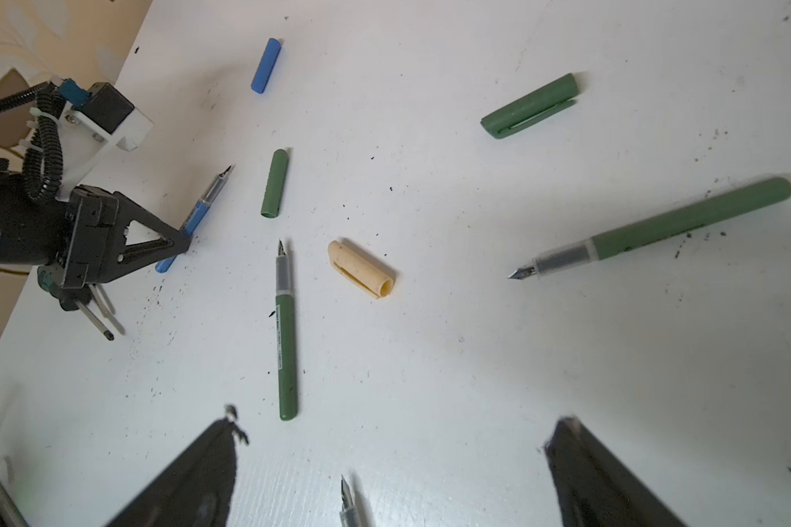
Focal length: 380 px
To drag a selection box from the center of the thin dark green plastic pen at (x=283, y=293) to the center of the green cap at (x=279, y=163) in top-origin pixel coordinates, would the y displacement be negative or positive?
Negative.
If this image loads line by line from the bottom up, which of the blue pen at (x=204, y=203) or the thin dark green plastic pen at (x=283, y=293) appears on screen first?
The thin dark green plastic pen.
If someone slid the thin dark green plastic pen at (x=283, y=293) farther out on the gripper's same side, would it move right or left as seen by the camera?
Left.
